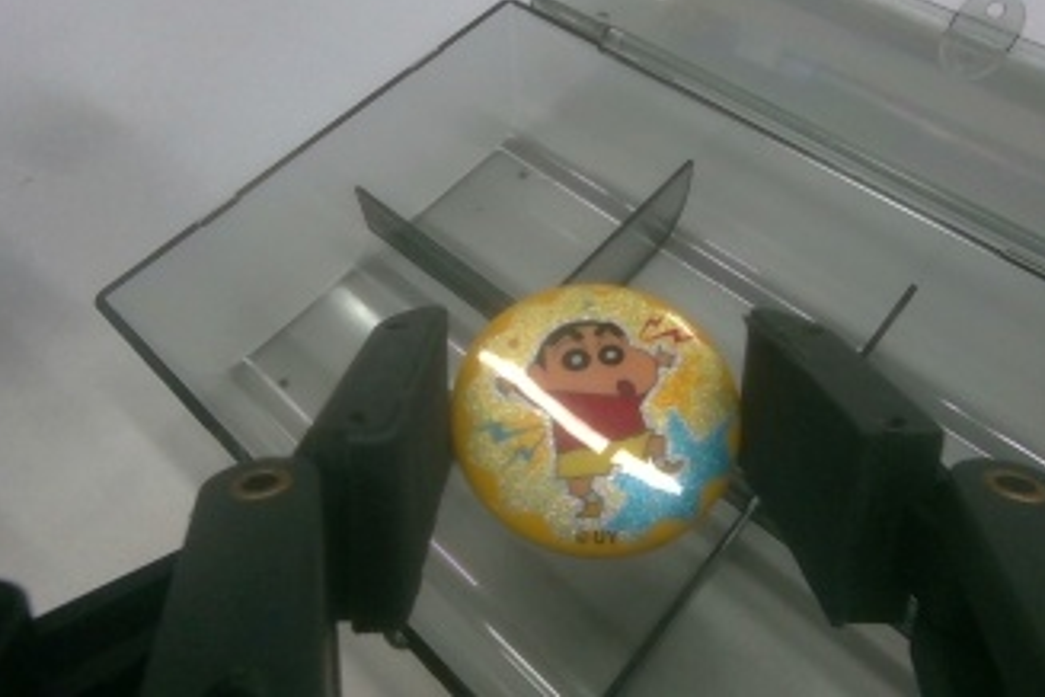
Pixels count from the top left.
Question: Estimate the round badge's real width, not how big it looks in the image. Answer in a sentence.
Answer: The round badge has a width of 3.6 cm.

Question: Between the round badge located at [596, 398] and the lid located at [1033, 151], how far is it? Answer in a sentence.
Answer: Going straight from the lid located at [1033, 151] to the round badge located at [596, 398] covers 18.9 cm.

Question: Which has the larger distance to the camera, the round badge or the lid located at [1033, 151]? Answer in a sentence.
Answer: Of the round badge and the lid located at [1033, 151], the one farther from the camera is the lid.

